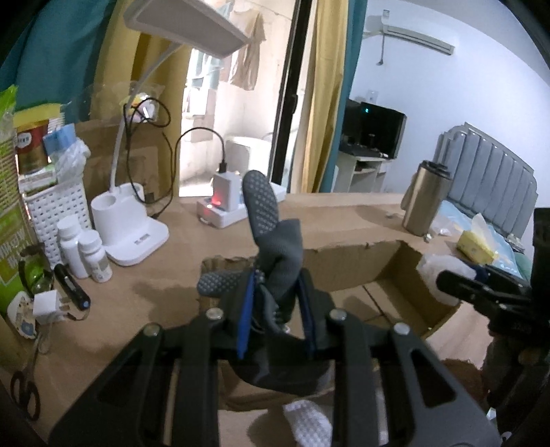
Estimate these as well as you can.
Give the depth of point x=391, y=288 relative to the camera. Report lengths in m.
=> 0.255 m
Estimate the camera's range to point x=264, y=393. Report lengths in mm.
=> 132 mm
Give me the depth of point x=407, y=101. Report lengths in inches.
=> 59.3 in
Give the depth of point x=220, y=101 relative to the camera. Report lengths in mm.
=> 2057 mm
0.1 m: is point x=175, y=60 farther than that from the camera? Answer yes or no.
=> yes
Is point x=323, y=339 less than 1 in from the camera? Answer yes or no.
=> no
